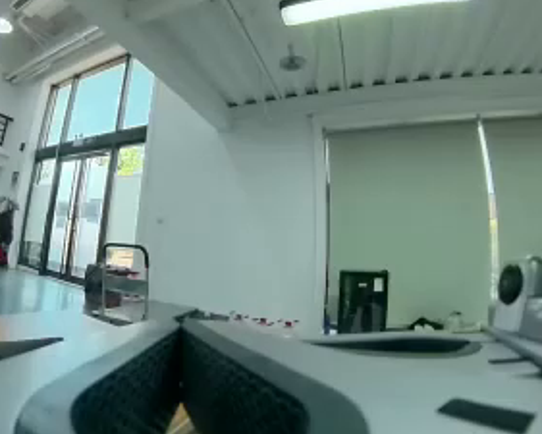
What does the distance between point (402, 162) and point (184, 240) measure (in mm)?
2668

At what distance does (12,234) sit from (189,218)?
4272mm

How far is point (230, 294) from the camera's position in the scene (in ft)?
10.773

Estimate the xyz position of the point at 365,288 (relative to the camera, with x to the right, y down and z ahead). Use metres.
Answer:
(0.771, 0.575, 2.440)

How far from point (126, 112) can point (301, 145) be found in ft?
10.237

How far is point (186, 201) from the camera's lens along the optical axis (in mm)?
3591

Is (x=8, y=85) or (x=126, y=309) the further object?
(x=8, y=85)

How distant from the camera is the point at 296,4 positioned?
1.515 metres

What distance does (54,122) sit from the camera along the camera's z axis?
4.835 metres

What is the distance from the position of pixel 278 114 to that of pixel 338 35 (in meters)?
1.266

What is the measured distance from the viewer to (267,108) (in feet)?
10.874

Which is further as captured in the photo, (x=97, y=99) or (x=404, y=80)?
(x=97, y=99)

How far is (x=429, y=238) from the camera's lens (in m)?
3.052

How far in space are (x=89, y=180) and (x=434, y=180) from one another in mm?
5086

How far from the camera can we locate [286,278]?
316.7 cm

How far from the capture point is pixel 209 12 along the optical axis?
1.878 metres

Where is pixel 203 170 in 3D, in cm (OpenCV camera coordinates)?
(-83.6, -58.2, 358.7)

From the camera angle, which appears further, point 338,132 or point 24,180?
point 24,180

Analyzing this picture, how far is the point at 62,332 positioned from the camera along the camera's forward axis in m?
1.012

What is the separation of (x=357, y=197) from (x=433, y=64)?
5.112 feet

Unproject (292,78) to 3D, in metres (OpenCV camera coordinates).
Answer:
(0.279, -1.434, 2.913)
